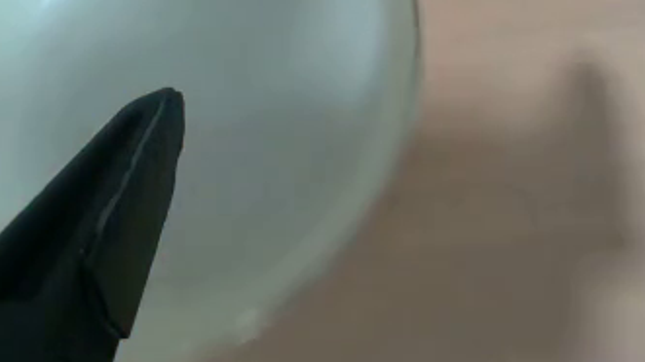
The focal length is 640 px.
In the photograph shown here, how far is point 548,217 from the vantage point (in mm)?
142

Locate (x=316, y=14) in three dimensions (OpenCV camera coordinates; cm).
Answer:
(-0.1, -4.5, 17.2)

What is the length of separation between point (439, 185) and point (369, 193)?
17 millimetres

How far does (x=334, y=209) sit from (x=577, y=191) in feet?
0.187

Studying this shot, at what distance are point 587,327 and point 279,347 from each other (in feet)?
0.226

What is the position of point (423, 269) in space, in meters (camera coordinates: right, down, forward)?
(0.024, 0.020, 0.148)

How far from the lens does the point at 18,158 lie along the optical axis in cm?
18.7

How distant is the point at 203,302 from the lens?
0.160 meters

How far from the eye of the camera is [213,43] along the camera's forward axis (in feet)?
0.586

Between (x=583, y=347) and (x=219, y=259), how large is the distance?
0.086 m

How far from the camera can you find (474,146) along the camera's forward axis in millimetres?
151

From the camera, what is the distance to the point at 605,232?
0.138 m

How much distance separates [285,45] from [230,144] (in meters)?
0.030

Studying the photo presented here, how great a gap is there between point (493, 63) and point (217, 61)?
2.93 inches

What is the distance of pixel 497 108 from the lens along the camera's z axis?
0.152 meters

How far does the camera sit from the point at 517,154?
0.148m

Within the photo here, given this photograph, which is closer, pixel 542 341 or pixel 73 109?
pixel 542 341

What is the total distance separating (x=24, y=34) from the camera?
0.635ft

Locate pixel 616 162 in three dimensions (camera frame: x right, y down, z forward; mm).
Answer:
(67, -4, 141)
